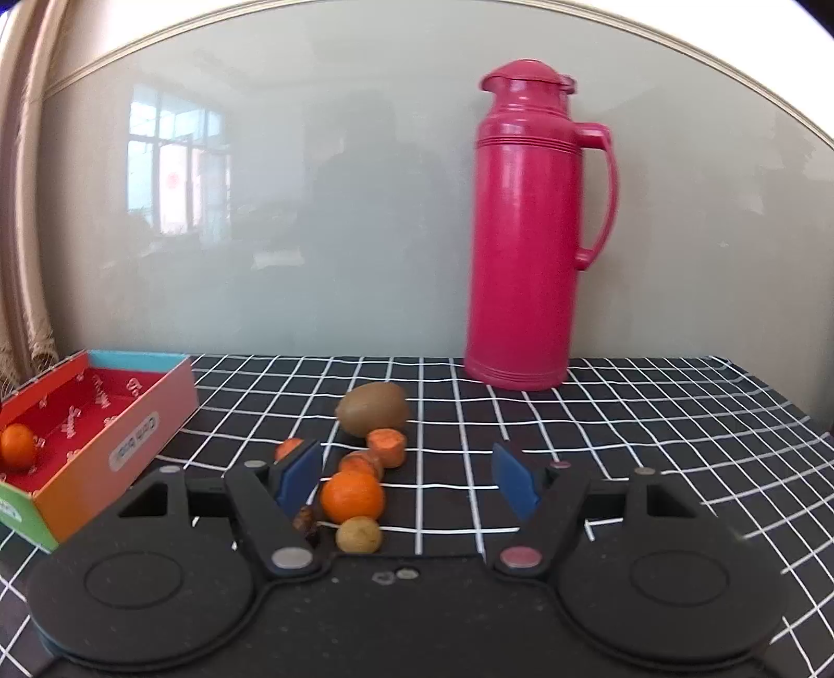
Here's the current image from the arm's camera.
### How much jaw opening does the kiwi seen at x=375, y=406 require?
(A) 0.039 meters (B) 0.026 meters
A

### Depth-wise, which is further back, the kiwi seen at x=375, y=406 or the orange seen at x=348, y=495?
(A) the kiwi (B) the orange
A

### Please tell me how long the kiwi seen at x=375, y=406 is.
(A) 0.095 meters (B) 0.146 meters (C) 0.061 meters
C

